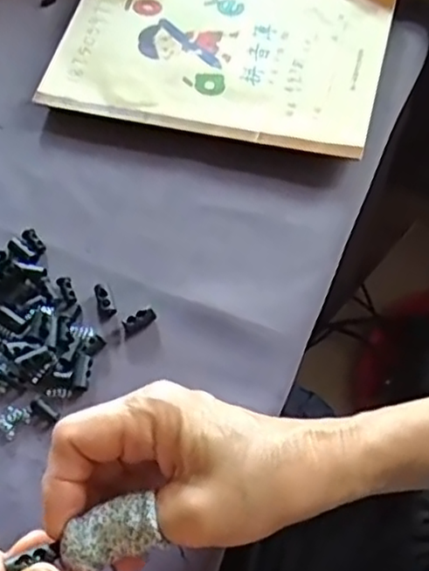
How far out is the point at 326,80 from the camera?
1.455 ft

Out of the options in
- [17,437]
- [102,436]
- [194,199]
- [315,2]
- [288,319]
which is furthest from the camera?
[315,2]

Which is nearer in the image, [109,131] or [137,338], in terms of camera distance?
[137,338]

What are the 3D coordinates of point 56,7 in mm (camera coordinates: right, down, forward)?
(-113, -197, 500)

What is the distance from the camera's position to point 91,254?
39.2 centimetres

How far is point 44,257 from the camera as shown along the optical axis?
391 millimetres

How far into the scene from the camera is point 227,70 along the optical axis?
0.452 m

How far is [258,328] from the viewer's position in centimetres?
36.7

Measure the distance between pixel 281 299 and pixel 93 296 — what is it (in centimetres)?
10.6

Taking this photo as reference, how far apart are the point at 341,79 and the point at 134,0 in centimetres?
15.6

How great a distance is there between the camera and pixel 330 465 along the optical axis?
0.848 ft

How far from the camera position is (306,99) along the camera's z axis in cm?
43.7

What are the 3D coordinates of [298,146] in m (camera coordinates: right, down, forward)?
(0.051, -0.083, 0.418)

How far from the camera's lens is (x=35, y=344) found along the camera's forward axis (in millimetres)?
353

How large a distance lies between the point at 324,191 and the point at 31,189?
18.0cm

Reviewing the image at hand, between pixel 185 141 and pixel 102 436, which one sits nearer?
pixel 102 436

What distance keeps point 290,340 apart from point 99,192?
0.152 metres

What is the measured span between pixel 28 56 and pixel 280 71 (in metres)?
0.171

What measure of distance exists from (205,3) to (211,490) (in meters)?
0.361

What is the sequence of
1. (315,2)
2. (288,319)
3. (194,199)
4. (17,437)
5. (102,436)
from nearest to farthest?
1. (102,436)
2. (17,437)
3. (288,319)
4. (194,199)
5. (315,2)

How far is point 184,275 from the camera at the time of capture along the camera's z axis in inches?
15.31

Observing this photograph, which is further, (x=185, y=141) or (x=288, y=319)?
(x=185, y=141)

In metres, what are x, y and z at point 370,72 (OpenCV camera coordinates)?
(0.099, -0.134, 0.446)
